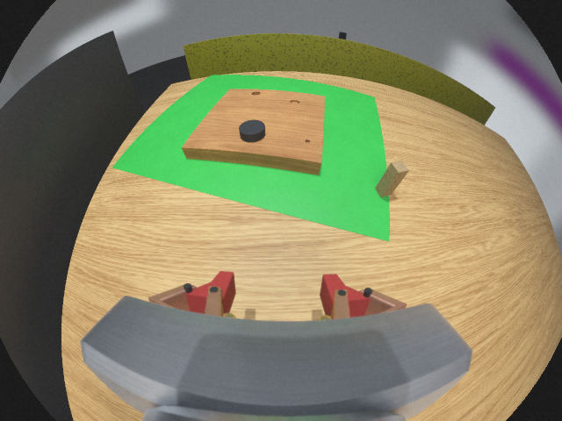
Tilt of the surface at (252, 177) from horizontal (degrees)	0°
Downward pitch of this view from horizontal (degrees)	60°
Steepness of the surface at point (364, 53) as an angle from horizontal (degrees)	90°
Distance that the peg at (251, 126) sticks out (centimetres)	1.5 centimetres
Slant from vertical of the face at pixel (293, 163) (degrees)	1°
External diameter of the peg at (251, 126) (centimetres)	3.8 centimetres
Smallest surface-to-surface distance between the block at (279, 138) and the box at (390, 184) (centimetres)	8.5 centimetres
